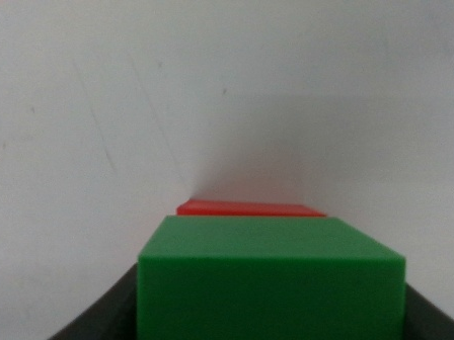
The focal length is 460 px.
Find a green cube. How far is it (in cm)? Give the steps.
Location: (271, 293)
Edges: (137, 281), (404, 281)
Size in the image = 404 - 137 = 267 px
Real size ≈ 5.6 cm
Distance from the camera = focal length · real size / size in the image = 460 · 5.6 / 267 = 9.6 cm
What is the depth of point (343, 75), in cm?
19.7
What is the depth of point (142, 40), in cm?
19.5
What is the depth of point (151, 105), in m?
0.196
